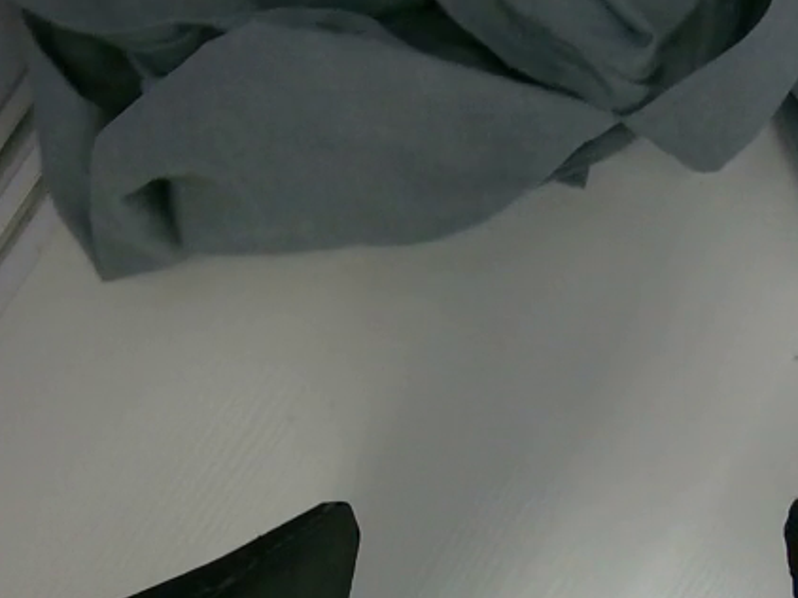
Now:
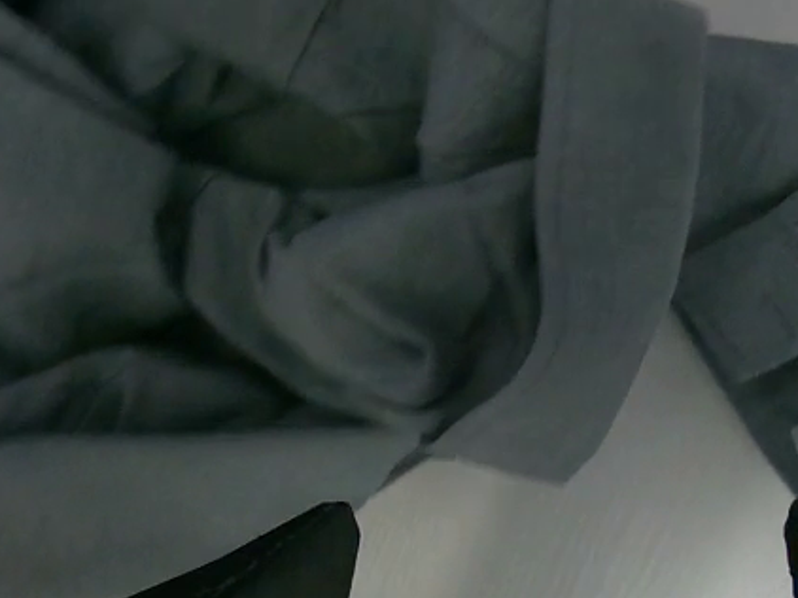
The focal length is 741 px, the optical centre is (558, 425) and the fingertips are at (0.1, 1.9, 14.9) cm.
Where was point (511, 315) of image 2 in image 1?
[697, 37]
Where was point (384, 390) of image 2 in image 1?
[613, 61]
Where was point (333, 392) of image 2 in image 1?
[553, 70]
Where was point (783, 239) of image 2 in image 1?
out of view
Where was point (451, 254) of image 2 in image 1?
out of view
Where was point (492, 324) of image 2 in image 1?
[681, 43]
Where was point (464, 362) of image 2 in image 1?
[662, 64]
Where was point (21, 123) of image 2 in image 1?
out of view
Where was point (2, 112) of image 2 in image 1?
out of view
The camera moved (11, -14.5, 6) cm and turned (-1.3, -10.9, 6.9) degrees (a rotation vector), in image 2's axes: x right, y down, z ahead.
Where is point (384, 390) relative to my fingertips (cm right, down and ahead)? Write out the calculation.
Same point in image 1: (613, 61)
Lens distortion: small
Without the rotation = (613, 61) rotated by (1.3, 10.9, -6.9) degrees = (712, 17)
Disparity in y = 17 − 390 = -373 px
Pixels from centre = 17 − 425 = -408 px
Depth = (focal length × move down − pixels from centre × move ahead) / disparity = (741 × (-14.5) − (-408) × 6) / (-373) = (-10744.5 − (-2448)) / (-373) = -8296.5 / (-373) = 22.2 cm
Right of the camera = (x − centre x) × depth / focal length = (384 − 558) × 22.2 / 741 = -5.2 cm
Down from the camera = (y − centre y) × depth / focal length = (390 − 425) × 22.2 / 741 = -1.0 cm
From the fingertips = (right, down, depth) − fingertips = (-5.2, -1.0, 22.2) − (0.1, 1.9, 14.9) = (-5.3, -2.9, 7.3) cm
Between the fingers? no
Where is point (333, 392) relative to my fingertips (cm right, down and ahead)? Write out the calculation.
Same point in image 1: (553, 70)
Lens distortion: small
Without the rotation = (553, 70) rotated by (1.3, 10.9, -6.9) degrees = (651, 40)
Disparity in y = 40 − 392 = -352 px
Pixels from centre = 40 − 425 = -385 px
Depth = (focal length × move down − pixels from centre × move ahead) / disparity = (741 × (-14.5) − (-385) × 6) / (-352) = (-10744.5 − (-2310)) / (-352) = -8434.5 / (-352) = 24.0 cm
Right of the camera = (x − centre x) × depth / focal length = (333 − 558) × 24.0 / 741 = -7.3 cm
Down from the camera = (y − centre y) × depth / focal length = (392 − 425) × 24.0 / 741 = -1.1 cm
From the fingertips = (right, down, depth) − fingertips = (-7.3, -1.1, 24.0) − (0.1, 1.9, 14.9) = (-7.4, -3.0, 9.1) cm
Between the fingers? no
